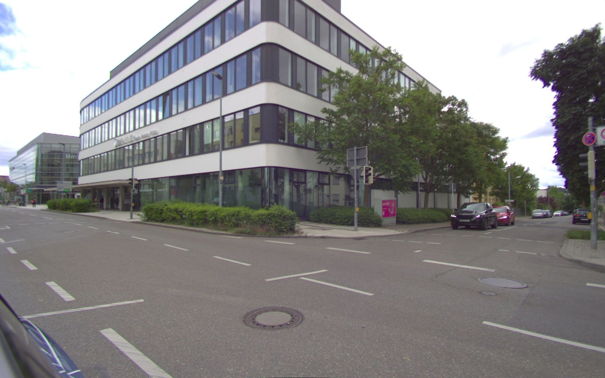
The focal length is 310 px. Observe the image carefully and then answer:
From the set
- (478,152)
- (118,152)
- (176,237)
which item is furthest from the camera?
(118,152)

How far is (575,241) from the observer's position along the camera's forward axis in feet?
39.9

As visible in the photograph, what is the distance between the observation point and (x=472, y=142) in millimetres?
27153

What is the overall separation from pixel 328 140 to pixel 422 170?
20.3 ft

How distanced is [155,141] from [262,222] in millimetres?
20072

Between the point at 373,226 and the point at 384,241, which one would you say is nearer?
the point at 384,241

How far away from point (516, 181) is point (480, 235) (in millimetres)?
51872

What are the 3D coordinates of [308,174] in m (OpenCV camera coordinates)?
(0.72, -0.90, 21.48)

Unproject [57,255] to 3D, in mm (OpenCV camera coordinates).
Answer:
(-6042, 1661, 7909)

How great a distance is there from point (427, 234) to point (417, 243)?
4.86 m

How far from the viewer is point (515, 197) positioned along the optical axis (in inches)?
2225

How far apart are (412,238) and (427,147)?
30.8ft

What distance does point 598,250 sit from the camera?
9.51 metres

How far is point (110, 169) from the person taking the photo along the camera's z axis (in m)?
37.9

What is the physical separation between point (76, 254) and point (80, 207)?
29.4m

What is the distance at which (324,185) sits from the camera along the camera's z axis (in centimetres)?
2280

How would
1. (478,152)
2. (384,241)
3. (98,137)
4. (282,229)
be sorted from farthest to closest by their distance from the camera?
(98,137) > (478,152) > (282,229) > (384,241)

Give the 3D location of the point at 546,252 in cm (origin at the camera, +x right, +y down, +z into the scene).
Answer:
(741, 188, 935)

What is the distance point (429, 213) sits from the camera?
2494cm

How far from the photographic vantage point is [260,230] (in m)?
14.1

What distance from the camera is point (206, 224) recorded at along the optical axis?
55.6 ft

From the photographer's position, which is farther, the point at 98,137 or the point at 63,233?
the point at 98,137

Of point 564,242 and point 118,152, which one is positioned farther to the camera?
point 118,152
